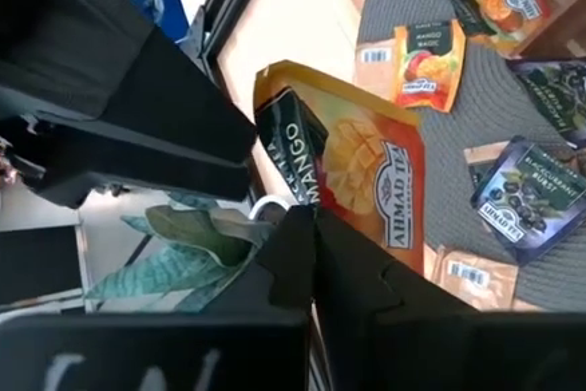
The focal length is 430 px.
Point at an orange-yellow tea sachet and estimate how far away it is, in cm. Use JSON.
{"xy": [431, 42], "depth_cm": 36.7}
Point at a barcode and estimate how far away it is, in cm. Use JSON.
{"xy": [460, 269], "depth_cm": 34.0}
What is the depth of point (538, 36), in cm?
26.1
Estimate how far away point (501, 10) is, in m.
0.28
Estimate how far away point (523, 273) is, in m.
0.31
